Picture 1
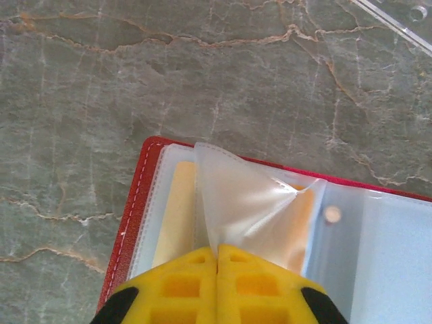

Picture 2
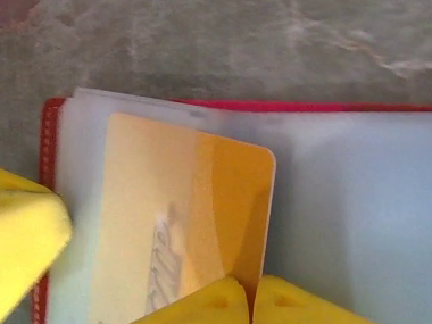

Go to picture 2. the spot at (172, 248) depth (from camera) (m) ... 0.11
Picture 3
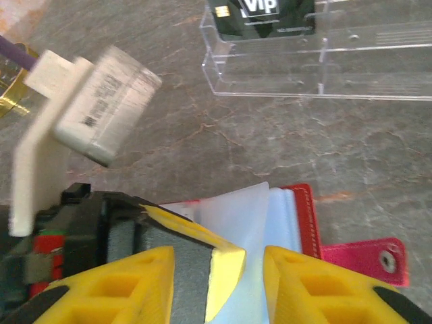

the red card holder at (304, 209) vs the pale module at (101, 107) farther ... red card holder
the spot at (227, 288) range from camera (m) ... 0.12
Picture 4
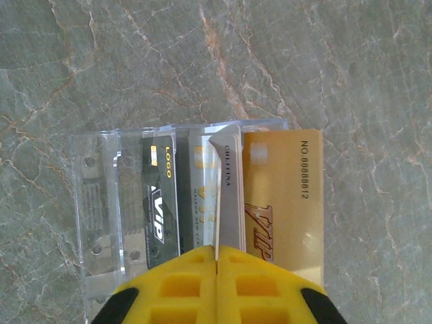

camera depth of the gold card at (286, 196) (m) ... 0.11
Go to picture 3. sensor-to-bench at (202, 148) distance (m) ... 0.23
